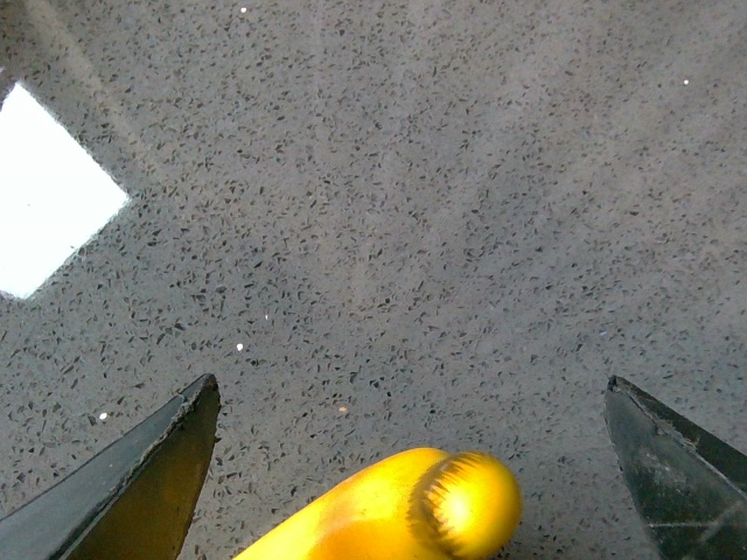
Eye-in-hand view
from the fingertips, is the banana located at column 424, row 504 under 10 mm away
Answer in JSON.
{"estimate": false}
